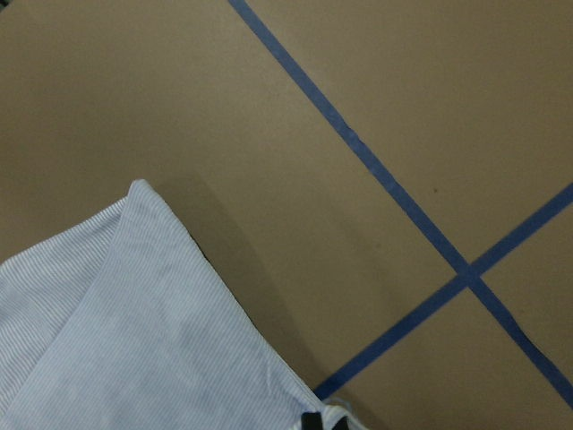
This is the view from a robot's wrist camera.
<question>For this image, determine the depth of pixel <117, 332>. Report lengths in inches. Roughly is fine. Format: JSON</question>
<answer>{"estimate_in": 12}</answer>
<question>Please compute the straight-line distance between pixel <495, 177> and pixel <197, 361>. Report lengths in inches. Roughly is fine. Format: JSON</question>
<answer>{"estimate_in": 10}</answer>
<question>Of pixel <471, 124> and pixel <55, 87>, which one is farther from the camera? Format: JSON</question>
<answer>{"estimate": "pixel <55, 87>"}</answer>
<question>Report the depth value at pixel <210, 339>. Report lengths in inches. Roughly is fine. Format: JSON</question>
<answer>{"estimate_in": 11}</answer>
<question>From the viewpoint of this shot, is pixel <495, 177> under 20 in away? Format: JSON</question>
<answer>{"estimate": true}</answer>
